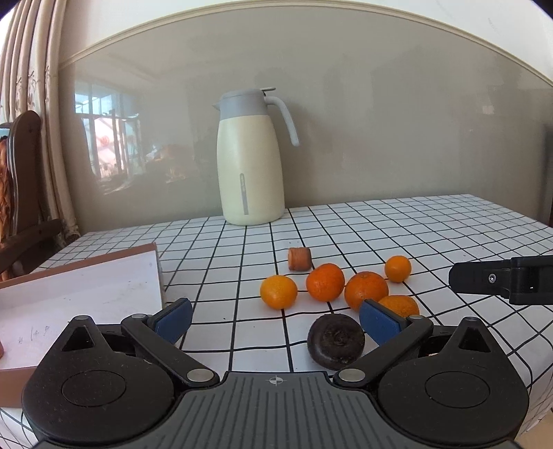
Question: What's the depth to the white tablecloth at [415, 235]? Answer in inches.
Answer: 15

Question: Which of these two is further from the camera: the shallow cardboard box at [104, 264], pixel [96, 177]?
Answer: pixel [96, 177]

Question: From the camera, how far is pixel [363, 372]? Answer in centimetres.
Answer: 6

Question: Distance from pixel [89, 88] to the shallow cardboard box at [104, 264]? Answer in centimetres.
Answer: 57

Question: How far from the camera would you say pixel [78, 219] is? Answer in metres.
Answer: 0.61

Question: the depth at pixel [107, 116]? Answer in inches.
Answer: 21

